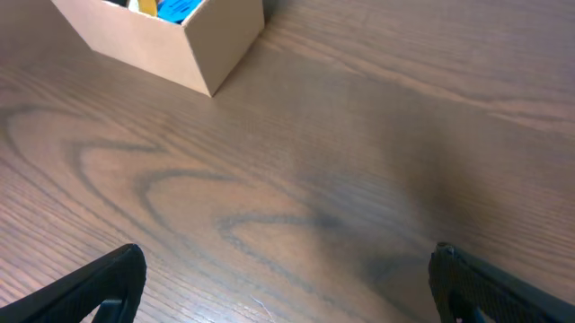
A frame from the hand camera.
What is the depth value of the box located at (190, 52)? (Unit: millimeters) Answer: 275
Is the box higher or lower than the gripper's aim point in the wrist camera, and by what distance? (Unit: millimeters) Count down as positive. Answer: -50
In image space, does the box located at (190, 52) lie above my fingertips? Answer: yes
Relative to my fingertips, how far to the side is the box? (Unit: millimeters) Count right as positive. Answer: -91
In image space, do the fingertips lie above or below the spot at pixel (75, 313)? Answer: above
